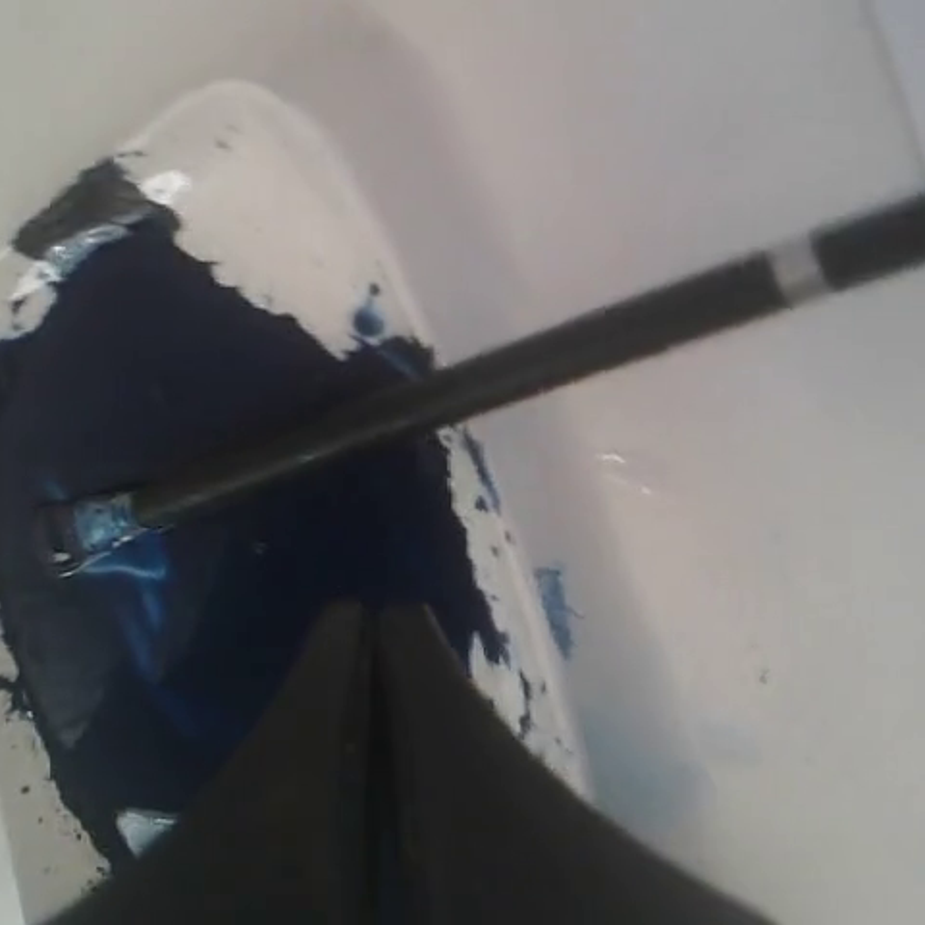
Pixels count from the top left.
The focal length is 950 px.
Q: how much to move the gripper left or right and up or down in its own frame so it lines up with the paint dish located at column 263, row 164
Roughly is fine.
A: The gripper should go 2 centimetres left and 5 centimetres up.
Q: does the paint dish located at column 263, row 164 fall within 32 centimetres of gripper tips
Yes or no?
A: Yes.
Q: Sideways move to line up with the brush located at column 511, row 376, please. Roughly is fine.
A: Right by 3 centimetres.
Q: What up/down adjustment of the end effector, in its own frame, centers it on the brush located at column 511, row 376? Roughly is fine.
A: Up by 1 centimetre.
